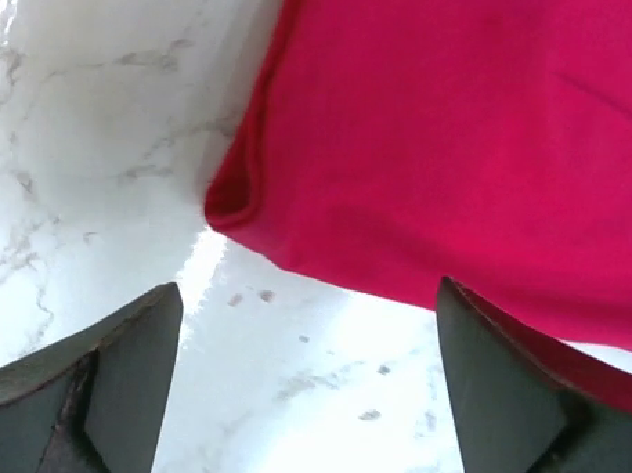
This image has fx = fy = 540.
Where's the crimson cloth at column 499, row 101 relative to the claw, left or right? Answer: right
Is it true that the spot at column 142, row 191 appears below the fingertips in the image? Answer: no
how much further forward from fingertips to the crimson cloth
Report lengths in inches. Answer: 3.2
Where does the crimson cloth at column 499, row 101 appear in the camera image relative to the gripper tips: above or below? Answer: above
